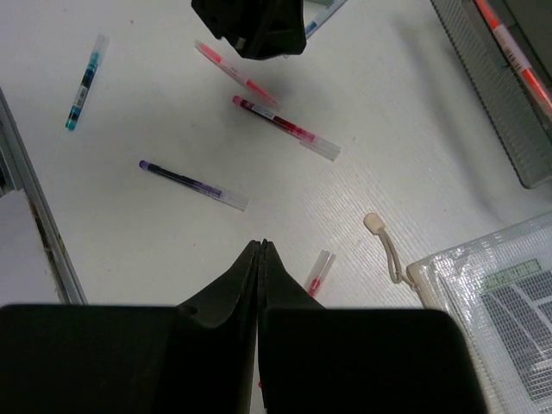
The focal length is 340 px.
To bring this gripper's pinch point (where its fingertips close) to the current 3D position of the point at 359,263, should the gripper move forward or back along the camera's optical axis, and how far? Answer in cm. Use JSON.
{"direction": "forward", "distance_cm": 18.0}

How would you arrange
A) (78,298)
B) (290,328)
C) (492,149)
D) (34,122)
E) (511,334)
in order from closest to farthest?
(290,328)
(511,334)
(492,149)
(78,298)
(34,122)

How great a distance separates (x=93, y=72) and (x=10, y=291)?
0.293m

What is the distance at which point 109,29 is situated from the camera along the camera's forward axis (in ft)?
1.541

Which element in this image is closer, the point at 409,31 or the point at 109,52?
the point at 409,31

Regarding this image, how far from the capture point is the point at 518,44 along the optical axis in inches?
12.14

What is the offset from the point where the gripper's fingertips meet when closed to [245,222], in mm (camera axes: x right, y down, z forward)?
(-27, -6, 211)

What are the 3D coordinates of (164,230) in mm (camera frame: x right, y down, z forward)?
(-124, 21, 375)

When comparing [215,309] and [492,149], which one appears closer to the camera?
[215,309]

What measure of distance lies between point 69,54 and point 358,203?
0.449 m

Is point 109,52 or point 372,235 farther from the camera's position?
point 109,52

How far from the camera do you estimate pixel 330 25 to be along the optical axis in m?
0.409

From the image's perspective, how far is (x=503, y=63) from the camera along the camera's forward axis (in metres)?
0.251

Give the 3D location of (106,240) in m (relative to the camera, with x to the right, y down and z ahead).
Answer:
(-0.194, 0.032, 0.384)

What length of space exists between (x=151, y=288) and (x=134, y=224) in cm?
7.7

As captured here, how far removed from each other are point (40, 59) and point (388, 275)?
0.547 metres

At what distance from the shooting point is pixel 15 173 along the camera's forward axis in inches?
17.00

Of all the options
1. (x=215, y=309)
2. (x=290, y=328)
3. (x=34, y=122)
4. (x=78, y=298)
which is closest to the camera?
(x=290, y=328)

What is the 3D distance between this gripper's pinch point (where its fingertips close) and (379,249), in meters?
0.211

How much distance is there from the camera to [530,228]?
0.308 meters

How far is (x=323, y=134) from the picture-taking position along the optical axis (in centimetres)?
37.2

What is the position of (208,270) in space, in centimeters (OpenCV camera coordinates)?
(-7.1, 6.1, 35.4)

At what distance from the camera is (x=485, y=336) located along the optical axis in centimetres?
29.1

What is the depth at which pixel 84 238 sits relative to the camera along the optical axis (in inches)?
15.36

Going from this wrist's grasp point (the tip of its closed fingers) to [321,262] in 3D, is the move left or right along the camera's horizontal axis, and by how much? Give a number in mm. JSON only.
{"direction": "right", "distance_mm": 51}

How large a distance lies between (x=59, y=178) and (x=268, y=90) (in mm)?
282

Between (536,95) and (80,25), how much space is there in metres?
0.566
